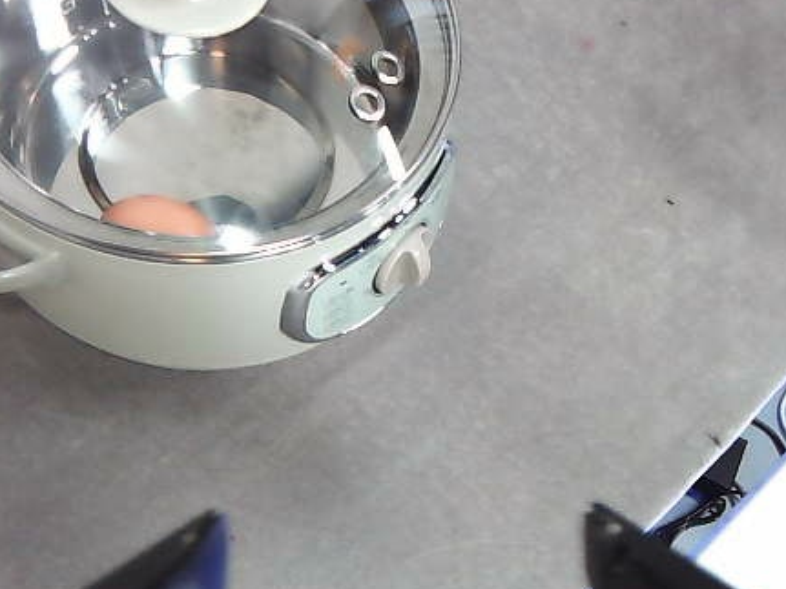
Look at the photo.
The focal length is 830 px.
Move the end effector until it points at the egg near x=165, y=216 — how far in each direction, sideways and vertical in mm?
108 left, then 5 up
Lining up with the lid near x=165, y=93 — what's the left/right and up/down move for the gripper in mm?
140 left, then 52 up
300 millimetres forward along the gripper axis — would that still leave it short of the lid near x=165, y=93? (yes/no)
Yes
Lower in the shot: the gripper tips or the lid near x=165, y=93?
The gripper tips
